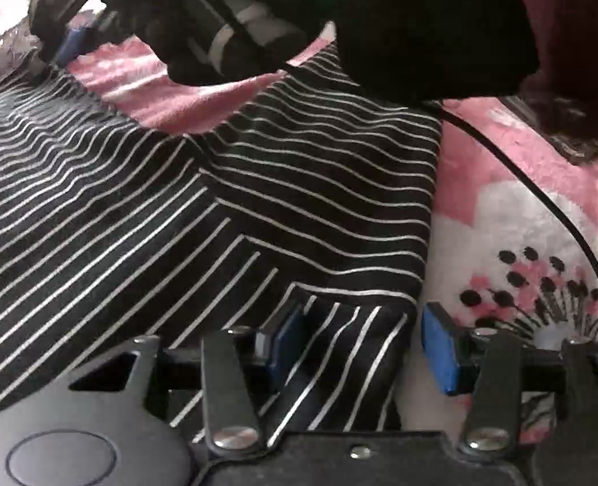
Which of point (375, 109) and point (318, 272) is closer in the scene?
point (318, 272)

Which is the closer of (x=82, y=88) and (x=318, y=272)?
(x=318, y=272)

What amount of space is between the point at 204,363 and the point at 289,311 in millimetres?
47

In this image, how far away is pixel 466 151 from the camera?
252 millimetres

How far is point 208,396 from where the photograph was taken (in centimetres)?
7.8

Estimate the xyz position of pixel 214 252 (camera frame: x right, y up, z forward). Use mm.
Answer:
(-35, -4, 173)

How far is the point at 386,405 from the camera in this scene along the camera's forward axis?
0.135m

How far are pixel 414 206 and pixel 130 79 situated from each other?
232 mm

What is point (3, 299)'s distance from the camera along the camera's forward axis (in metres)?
0.144

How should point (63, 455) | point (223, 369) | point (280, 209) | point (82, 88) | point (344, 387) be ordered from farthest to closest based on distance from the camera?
1. point (82, 88)
2. point (280, 209)
3. point (344, 387)
4. point (223, 369)
5. point (63, 455)

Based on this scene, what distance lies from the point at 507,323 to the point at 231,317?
0.368 feet

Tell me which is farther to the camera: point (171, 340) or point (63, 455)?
point (171, 340)

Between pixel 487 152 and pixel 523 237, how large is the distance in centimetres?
8.0

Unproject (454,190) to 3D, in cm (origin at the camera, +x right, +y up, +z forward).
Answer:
(8.5, 2.8, 22.3)

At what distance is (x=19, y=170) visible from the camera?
19.7 centimetres

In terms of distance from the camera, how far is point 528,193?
0.226 meters

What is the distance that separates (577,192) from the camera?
0.235 meters

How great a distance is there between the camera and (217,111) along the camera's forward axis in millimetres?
261

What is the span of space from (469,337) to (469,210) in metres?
0.125

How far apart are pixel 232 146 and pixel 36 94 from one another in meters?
0.176

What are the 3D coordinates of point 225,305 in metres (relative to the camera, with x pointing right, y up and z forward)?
(-0.028, -0.024, 0.159)

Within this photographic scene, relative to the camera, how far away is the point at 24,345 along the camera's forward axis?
13.2cm

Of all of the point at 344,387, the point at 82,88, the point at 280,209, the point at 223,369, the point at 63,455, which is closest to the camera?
the point at 63,455
